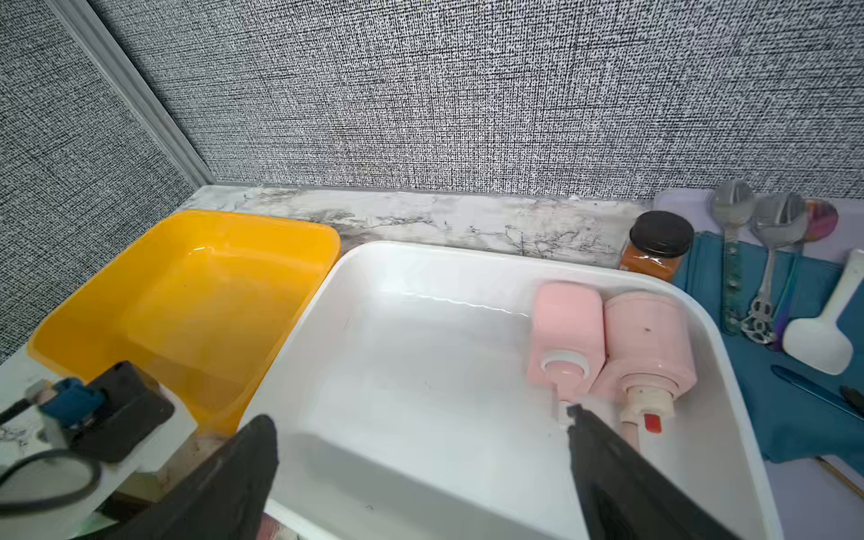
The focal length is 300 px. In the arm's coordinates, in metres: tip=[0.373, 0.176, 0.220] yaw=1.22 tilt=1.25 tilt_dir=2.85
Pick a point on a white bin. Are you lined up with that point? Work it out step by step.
White bin: pixel (424, 441)
Going straight down, the gripper lands at: (468, 526)
Offset right in the image ~ -0.035 m
Offset up in the image ~ 0.060 m
Image right, in the arm's axes = (cos(yaw), sin(yaw)) = (cos(1.22), sin(1.22)) = (0.344, 0.939)
Image up, in the arm's axes = (-sin(yaw), cos(yaw)) = (-0.939, 0.344)
Move = offset right * image right + offset up * image up = -0.035 * (0.344, 0.939) + 0.060 * (-0.939, 0.344) = (-0.068, -0.012) m
New position = tip + move = (0.373, 0.176) + (-0.068, -0.012) = (0.305, 0.164) m
Length of the move = sqrt((-0.068)**2 + (-0.012)**2) = 0.069 m
Lined up (within 0.02 m)? 0.069 >= 0.02, so no
